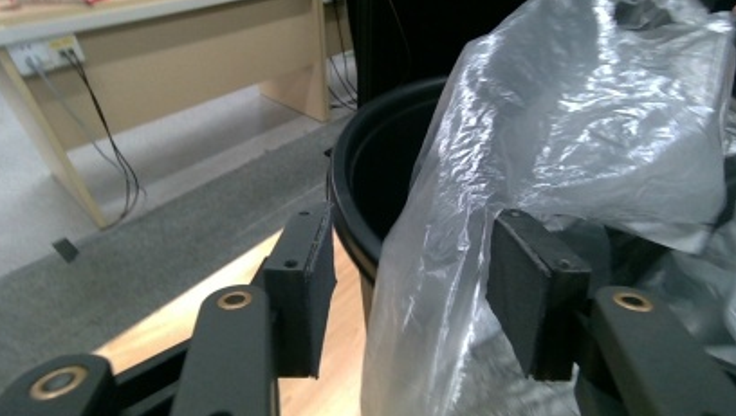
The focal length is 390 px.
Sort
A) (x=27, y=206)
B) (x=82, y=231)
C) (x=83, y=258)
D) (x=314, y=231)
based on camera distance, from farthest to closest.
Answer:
1. (x=27, y=206)
2. (x=82, y=231)
3. (x=83, y=258)
4. (x=314, y=231)

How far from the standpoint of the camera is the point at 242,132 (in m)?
2.053

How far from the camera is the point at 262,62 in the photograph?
5.624ft

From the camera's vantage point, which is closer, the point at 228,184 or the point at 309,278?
the point at 309,278

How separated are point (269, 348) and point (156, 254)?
1538mm

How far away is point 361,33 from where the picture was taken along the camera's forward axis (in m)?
1.534

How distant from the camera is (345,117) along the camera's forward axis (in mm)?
2174

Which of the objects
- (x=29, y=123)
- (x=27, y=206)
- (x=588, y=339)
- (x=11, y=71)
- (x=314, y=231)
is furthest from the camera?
(x=27, y=206)

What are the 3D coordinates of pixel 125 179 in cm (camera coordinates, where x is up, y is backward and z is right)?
(12.9, -174.4, -108.3)

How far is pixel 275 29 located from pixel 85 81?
2.514ft

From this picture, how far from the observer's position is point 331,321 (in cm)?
43.8

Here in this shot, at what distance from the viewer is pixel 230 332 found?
6.3 cm

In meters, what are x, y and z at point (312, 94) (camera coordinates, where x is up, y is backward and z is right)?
(0.611, -2.107, -0.295)

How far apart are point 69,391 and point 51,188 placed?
2118 millimetres

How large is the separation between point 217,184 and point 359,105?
71.7 cm

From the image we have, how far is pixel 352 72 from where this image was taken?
7.718ft

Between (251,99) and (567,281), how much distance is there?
2.465 meters

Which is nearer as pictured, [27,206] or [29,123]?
[29,123]

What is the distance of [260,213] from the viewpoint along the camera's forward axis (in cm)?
156.5

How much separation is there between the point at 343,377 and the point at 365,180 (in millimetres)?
230

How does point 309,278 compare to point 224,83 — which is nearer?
point 309,278

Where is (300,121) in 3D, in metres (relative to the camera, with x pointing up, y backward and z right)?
(0.471, -2.132, -0.367)

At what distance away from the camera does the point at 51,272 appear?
1.333 meters
